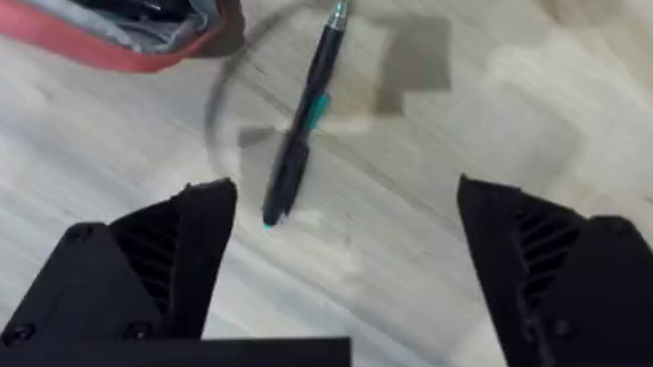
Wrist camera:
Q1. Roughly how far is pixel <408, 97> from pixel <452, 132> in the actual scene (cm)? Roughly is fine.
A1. About 3 cm.

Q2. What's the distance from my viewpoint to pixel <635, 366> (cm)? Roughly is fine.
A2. About 10 cm.

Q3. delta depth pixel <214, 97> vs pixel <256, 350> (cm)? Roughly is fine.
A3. About 19 cm.

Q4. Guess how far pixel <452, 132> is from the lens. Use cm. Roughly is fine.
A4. About 29 cm.

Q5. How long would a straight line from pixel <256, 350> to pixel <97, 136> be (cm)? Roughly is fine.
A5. About 25 cm.

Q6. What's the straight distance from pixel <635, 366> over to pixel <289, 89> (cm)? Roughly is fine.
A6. About 23 cm.

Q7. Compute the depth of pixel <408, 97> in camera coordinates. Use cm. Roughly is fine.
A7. About 28 cm.

